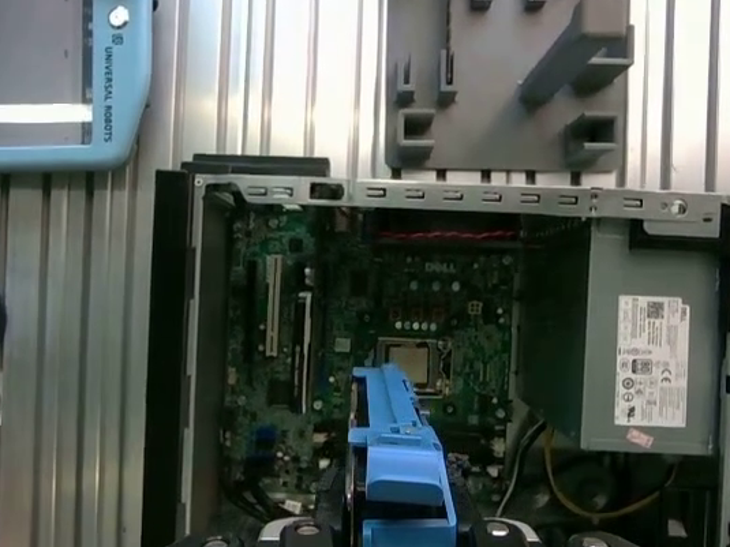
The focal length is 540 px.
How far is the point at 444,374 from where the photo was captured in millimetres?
457

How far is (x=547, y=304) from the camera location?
40.1cm

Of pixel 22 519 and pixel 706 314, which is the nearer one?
pixel 706 314

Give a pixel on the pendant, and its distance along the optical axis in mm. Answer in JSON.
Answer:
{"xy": [33, 70], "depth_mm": 453}

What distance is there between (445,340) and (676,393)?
0.182 meters

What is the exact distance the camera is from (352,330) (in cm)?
46.3

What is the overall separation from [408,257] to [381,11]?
0.732ft

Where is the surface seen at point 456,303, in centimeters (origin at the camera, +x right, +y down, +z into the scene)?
(7.8, 2.6, 46.2)

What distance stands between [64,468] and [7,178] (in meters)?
0.270

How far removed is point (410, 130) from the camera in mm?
459

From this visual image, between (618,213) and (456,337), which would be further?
(456,337)

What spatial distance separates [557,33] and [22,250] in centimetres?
51.6

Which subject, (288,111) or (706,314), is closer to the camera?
(706,314)

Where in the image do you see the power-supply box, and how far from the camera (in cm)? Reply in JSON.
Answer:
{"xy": [639, 355], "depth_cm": 32.1}

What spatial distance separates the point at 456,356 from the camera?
0.462 m

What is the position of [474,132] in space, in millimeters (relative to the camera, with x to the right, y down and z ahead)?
(96, -123, 474)

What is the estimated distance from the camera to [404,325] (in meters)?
0.460

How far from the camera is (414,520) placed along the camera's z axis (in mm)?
126

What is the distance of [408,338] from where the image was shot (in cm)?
46.0
